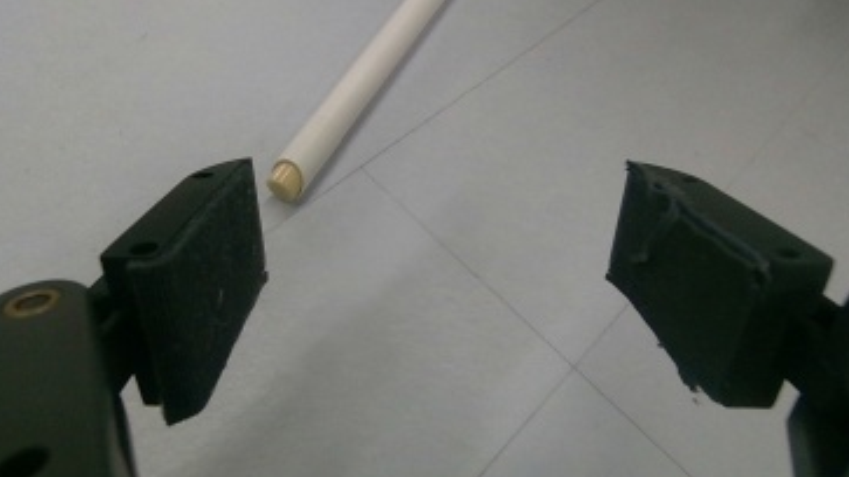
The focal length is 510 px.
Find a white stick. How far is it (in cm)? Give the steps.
Location: (370, 80)
Edge pixels: (353, 63), (383, 86)
Size in pixels = √((383 - 353)² + (86 - 63)²) = 38 px
Physical size ≈ 1.3 cm
Distance = focal length × physical size / size in pixels = 510 × 1.3 / 38 = 17.4 cm
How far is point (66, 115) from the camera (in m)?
0.172
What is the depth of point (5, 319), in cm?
6.9
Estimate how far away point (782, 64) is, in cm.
21.5
